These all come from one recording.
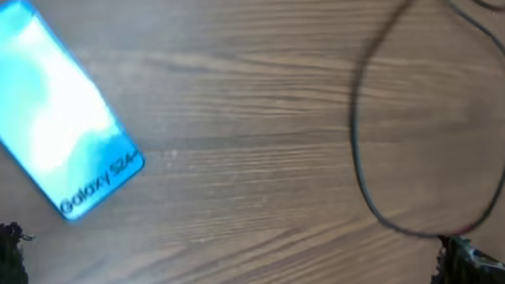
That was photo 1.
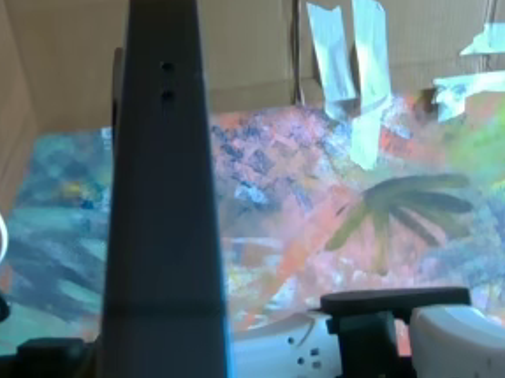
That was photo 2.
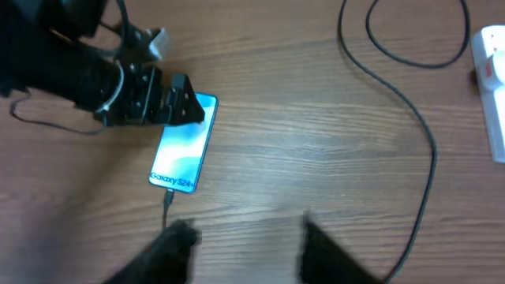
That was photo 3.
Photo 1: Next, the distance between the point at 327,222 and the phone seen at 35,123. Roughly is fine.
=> 28 cm
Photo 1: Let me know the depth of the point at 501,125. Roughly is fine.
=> 56 cm
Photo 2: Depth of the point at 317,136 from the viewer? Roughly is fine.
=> 104 cm
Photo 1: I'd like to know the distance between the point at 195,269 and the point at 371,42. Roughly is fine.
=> 29 cm
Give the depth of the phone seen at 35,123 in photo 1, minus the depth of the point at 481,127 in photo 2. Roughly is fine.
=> -77 cm
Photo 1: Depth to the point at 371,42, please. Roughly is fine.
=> 46 cm
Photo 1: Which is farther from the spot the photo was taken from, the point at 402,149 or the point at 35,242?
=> the point at 402,149
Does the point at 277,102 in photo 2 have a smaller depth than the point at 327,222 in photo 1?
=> no
